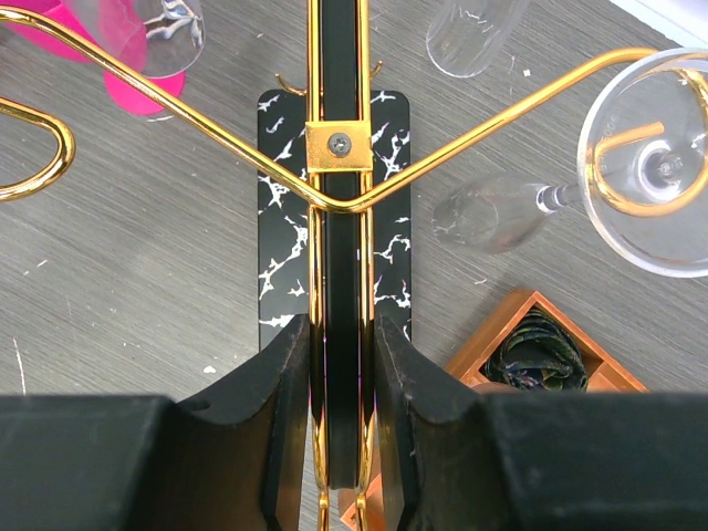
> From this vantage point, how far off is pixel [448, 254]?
42.0cm
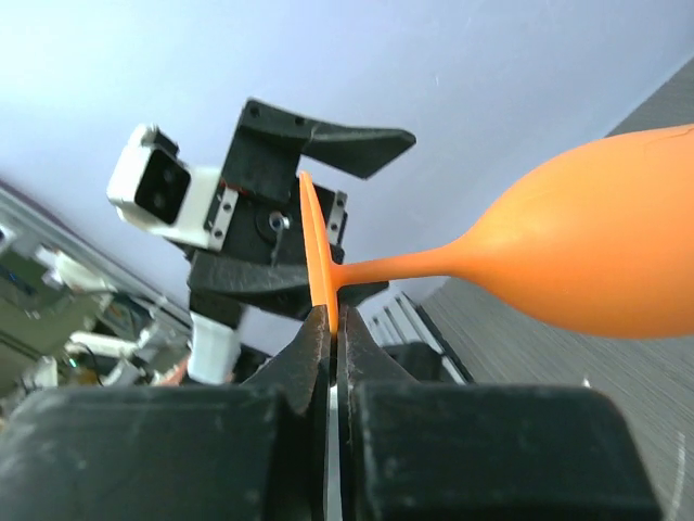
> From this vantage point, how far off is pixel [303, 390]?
7.6cm
